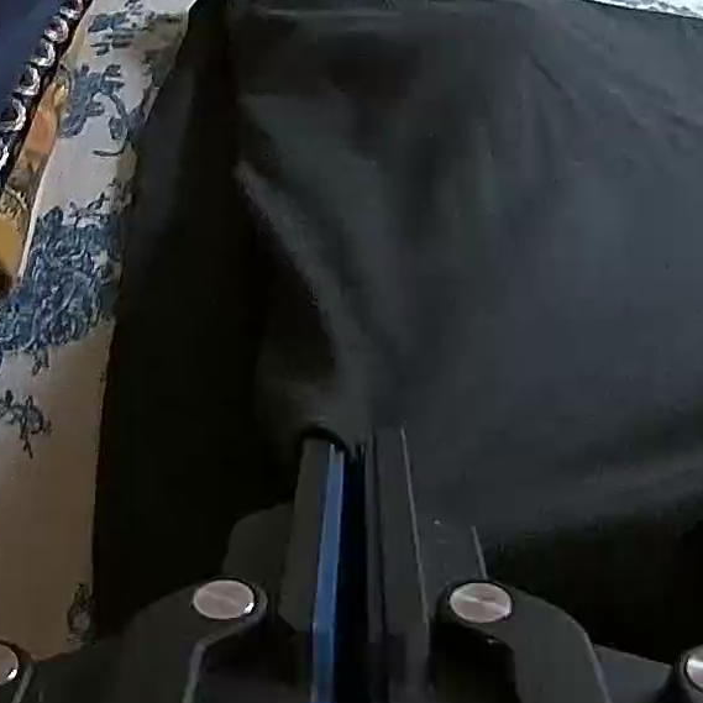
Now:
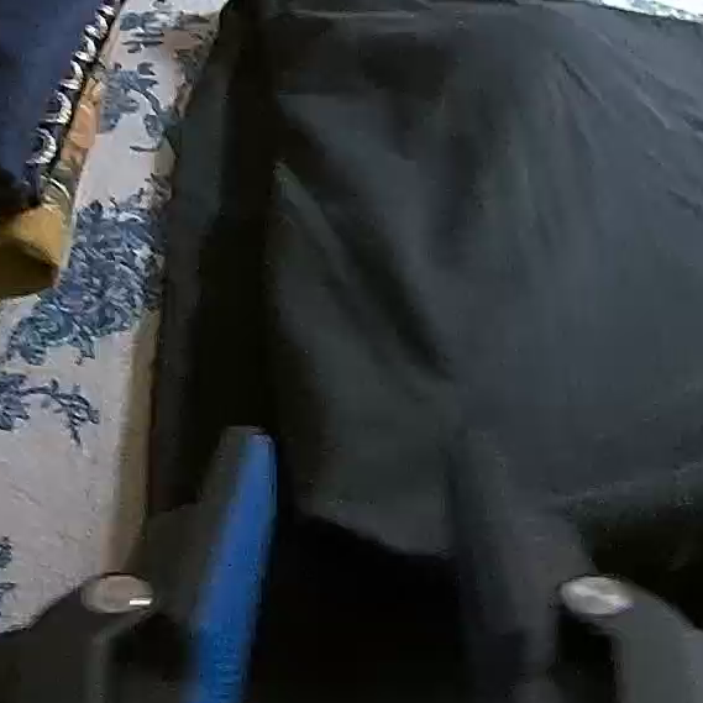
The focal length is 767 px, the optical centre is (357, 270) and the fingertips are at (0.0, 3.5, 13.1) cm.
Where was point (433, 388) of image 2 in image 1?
[393, 395]
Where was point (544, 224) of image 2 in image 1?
[511, 227]
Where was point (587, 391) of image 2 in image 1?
[553, 398]
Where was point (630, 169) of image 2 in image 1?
[603, 169]
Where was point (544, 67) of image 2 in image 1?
[513, 64]
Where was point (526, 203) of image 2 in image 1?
[492, 205]
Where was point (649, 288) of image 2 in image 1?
[621, 292]
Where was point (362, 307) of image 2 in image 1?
[324, 312]
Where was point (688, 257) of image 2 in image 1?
[662, 259]
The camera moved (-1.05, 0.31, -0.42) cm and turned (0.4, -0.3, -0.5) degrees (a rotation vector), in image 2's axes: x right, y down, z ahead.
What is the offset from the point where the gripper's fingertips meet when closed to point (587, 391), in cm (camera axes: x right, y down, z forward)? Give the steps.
In image 1: (553, 398)
Lens distortion: too large to triangulate
Depth by eye ≈ 18.3 cm
Right of the camera ≈ 5.7 cm
Down from the camera ≈ 3.0 cm
Offset = (right, down, depth) − fingertips = (5.7, 3.0, 18.3) − (0.0, 3.5, 13.1) = (5.7, -0.5, 5.2) cm
Between the fingers? no
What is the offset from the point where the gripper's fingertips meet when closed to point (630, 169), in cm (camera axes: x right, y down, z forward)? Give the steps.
In image 1: (603, 169)
Lens distortion: too large to triangulate
Depth by eye ≈ 26.1 cm
Right of the camera ≈ 9.8 cm
Down from the camera ≈ -3.6 cm
Offset = (right, down, depth) − fingertips = (9.8, -3.6, 26.1) − (0.0, 3.5, 13.1) = (9.8, -7.1, 13.0) cm
Between the fingers? no
